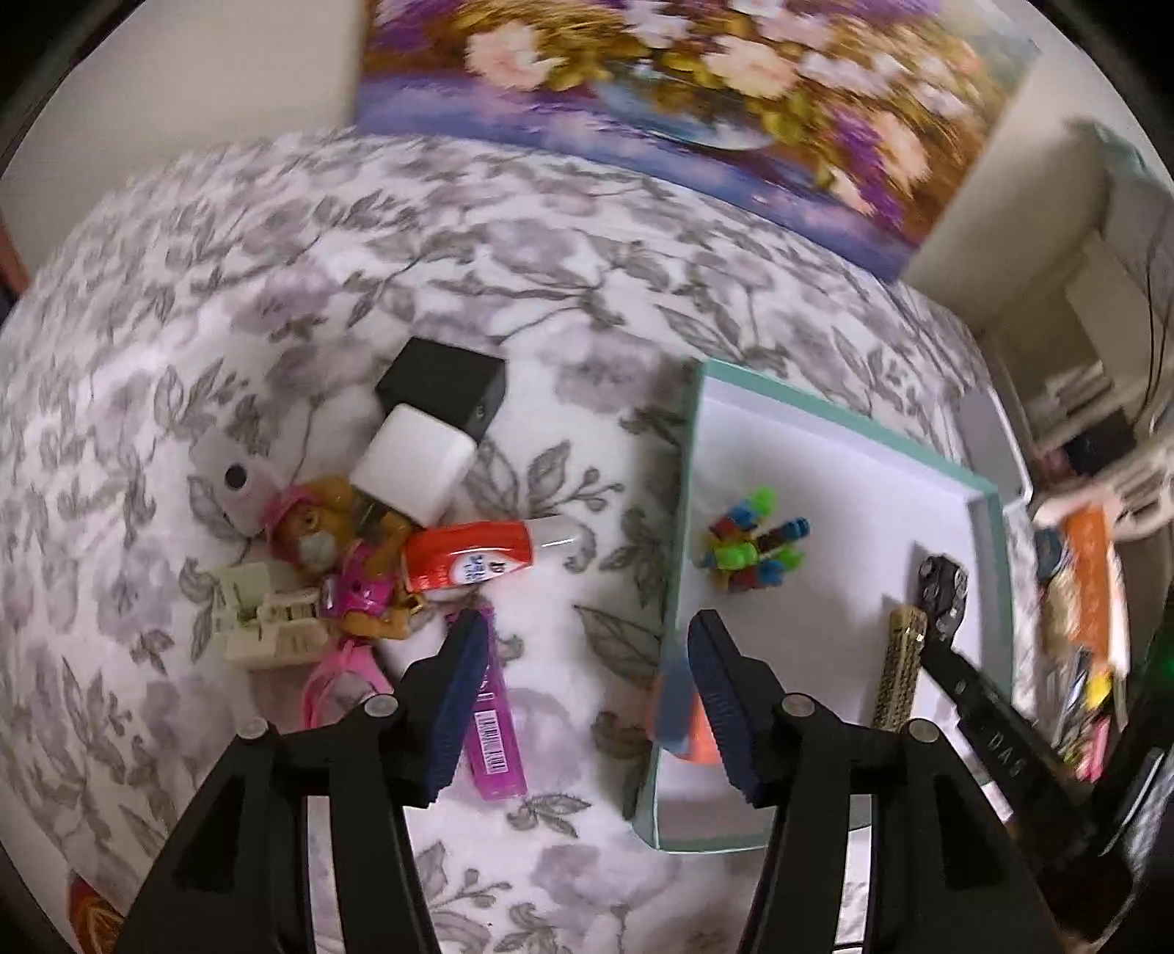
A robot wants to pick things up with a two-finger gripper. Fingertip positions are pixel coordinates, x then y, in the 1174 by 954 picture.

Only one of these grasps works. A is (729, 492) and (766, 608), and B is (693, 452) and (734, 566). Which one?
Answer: A

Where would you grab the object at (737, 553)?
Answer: [[711, 494], [768, 611]]

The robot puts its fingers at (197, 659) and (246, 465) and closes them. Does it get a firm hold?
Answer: No

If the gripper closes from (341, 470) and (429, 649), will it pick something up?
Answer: Yes

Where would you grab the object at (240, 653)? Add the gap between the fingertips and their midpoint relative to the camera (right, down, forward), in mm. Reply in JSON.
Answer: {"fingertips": [[347, 459], [464, 618]], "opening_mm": 90, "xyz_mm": [-78, 13, 179]}

